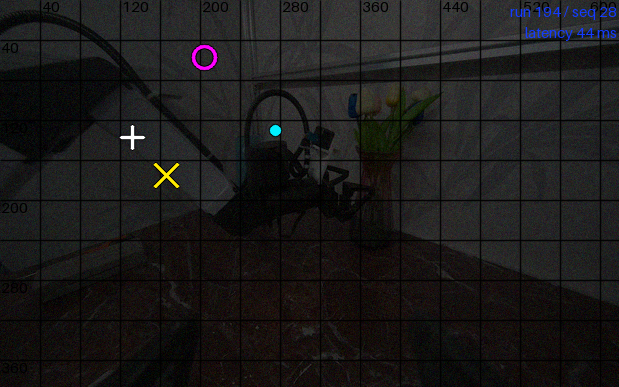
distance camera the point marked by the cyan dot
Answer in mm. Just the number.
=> 857
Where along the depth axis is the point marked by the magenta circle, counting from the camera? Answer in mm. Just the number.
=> 718
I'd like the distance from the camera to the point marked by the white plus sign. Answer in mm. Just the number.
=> 258
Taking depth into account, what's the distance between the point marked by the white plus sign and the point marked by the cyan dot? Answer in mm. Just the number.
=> 632
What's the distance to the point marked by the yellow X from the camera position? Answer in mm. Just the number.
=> 290
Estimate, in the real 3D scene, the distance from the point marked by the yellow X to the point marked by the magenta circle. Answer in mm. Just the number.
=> 603
